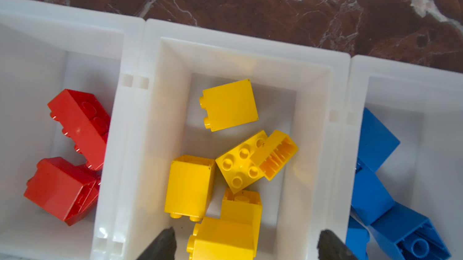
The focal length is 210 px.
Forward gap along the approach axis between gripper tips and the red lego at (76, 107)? 4 inches more.
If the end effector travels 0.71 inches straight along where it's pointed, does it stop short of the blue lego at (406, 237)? yes
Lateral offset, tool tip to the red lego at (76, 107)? Close to 5 inches left.
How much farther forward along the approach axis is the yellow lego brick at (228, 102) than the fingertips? The yellow lego brick at (228, 102): 4 inches.
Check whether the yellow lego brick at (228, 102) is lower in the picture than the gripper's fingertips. No.
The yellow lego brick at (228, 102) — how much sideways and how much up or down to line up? Move 0 inches left and 1 inch up to align with the yellow lego brick at (228, 102).
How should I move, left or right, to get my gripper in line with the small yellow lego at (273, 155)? I'm going with right.
